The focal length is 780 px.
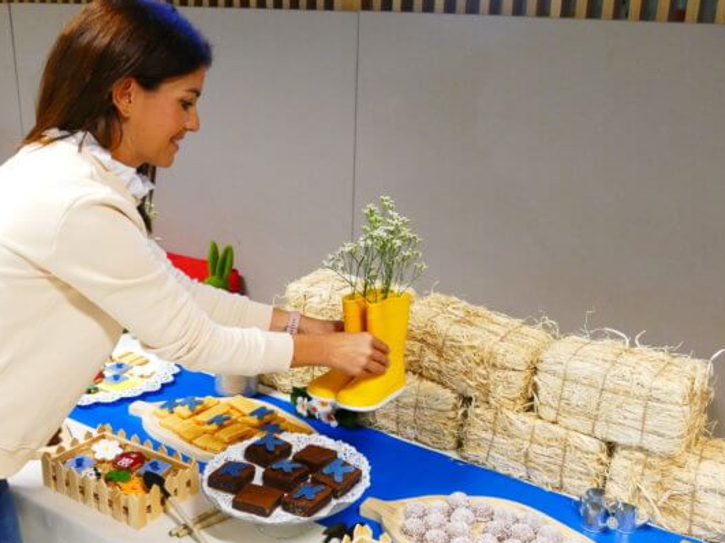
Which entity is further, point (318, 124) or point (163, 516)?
point (318, 124)

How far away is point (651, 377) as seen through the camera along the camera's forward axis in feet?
5.70

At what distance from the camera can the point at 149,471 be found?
1.72 m

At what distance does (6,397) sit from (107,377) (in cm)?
99

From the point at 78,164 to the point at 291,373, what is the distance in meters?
1.06

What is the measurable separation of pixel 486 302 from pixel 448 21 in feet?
4.17

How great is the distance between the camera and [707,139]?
9.76 ft

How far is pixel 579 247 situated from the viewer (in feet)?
10.9

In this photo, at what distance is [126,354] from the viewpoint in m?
2.46

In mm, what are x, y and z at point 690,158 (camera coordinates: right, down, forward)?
(1249, -429, 3022)

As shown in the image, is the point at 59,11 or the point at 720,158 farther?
the point at 59,11

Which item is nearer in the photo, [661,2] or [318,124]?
[661,2]

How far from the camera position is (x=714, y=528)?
5.44 ft

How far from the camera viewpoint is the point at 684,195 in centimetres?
306

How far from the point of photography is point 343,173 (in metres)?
3.95

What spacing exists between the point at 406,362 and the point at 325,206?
6.96 ft

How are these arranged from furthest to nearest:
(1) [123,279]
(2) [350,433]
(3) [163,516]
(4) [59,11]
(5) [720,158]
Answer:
(4) [59,11], (5) [720,158], (2) [350,433], (3) [163,516], (1) [123,279]

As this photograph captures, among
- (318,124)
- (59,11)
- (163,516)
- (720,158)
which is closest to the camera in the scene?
(163,516)

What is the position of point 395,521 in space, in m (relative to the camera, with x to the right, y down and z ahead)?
(0.07, 0.54, 1.66)

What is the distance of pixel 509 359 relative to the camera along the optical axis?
1.86 metres

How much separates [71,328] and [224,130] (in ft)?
10.2

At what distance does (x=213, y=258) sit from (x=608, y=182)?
64.0 inches

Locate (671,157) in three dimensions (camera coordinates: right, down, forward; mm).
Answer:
(1190, -439, 3056)
